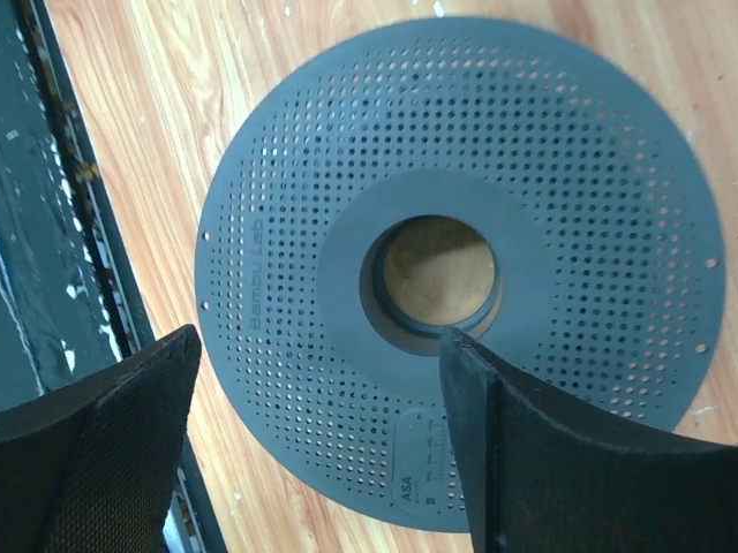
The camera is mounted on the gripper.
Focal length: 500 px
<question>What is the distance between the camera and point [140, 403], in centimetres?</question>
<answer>10.0 centimetres</answer>
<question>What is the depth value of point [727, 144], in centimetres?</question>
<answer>22.7 centimetres</answer>
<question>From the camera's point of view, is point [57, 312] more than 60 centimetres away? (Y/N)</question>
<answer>N</answer>
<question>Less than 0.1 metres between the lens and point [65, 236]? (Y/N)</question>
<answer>N</answer>
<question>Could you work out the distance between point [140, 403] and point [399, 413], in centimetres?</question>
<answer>11.9 centimetres</answer>
